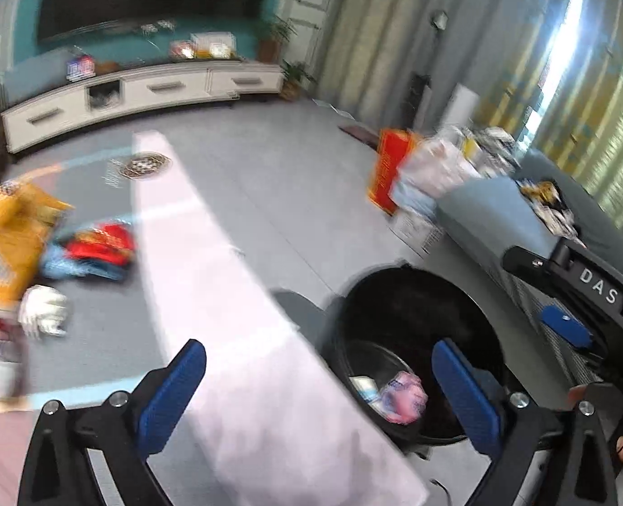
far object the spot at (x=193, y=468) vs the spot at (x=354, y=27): The spot at (x=354, y=27).
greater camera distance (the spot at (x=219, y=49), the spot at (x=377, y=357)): The spot at (x=219, y=49).
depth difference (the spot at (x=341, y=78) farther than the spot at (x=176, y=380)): 210.0 cm.
